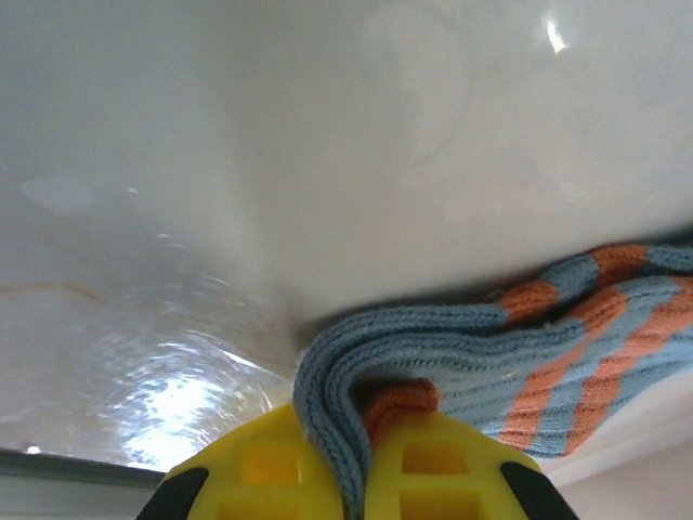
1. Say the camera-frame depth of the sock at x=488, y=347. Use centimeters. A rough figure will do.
Depth: 8cm.
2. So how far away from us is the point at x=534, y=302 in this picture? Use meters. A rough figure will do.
0.07m, roughly.
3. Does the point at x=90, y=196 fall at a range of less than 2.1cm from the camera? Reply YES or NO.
NO
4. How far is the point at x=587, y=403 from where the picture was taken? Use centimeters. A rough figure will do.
11cm.
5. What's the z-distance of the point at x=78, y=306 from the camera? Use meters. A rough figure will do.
0.05m.
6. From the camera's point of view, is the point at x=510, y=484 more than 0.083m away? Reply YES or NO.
NO
